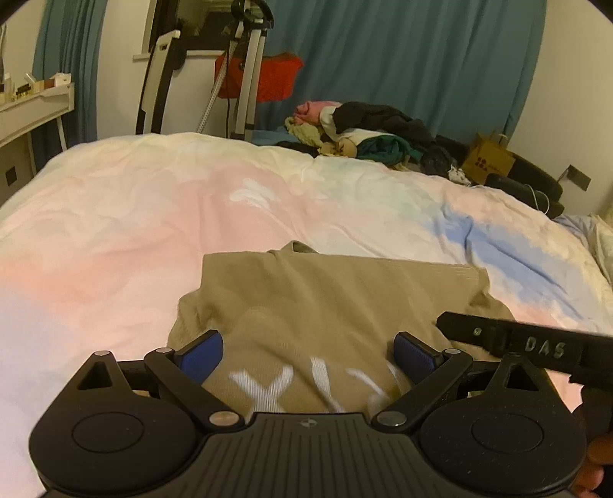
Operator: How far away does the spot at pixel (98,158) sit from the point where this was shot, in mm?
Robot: 321 mm
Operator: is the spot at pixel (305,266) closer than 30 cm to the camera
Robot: yes
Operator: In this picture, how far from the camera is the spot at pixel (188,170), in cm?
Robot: 35.1 cm
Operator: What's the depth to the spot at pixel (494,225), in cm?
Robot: 48.3 cm
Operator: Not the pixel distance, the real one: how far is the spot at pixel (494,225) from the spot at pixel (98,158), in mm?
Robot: 717 mm
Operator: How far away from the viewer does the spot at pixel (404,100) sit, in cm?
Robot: 132.4 cm
